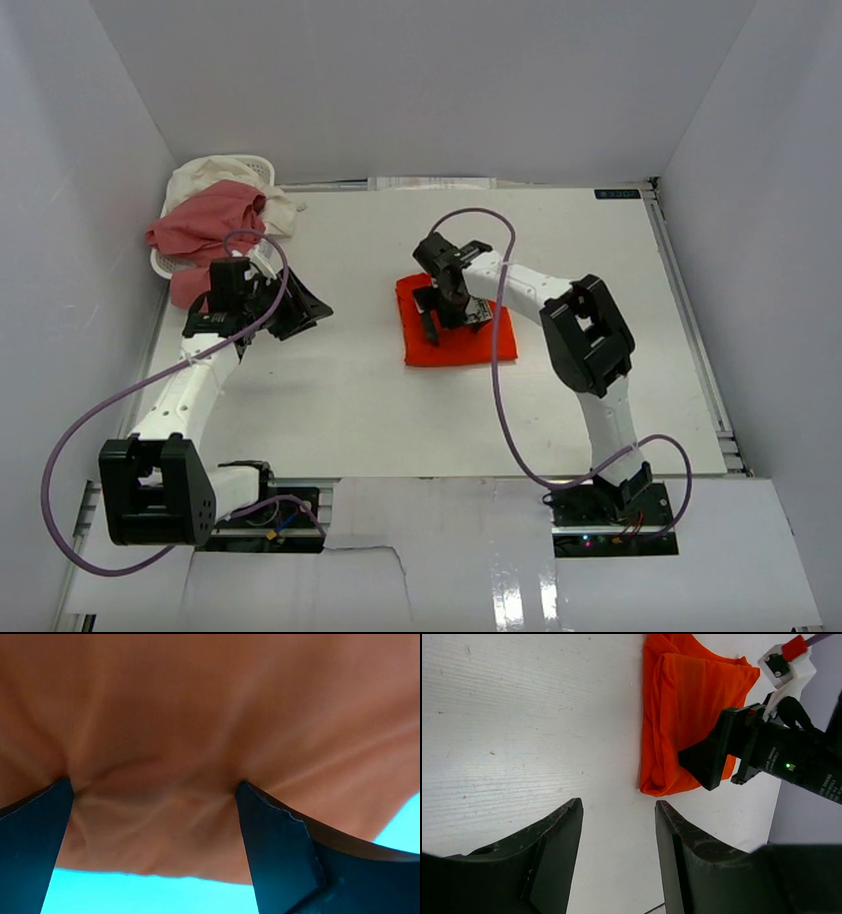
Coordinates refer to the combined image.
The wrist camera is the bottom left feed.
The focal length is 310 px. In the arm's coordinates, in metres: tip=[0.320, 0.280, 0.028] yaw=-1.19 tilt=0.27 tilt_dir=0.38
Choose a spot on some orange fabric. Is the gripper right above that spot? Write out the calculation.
Orange fabric: pixel (166, 678)
Where the gripper would land: (153, 789)
Gap right in the image ≈ 0.007 m
Gap up in the image ≈ 0.057 m
Image right, in the arm's axes = (cos(yaw), sin(yaw)) = (cos(-1.19), sin(-1.19)) = (0.372, -0.928)
Image up, in the arm's axes = (-sin(yaw), cos(yaw)) = (0.928, 0.372)
Move = gap right * image right + gap up * image up = 0.007 * (0.372, -0.928) + 0.057 * (0.928, 0.372) = (0.056, 0.015) m
Target = tip + move = (0.320, 0.280) + (0.056, 0.015) = (0.376, 0.295) m
Length of the move = sqrt(0.056^2 + 0.015^2) = 0.058 m
Lined up (within 0.02 m)? 0.058 >= 0.02, so no
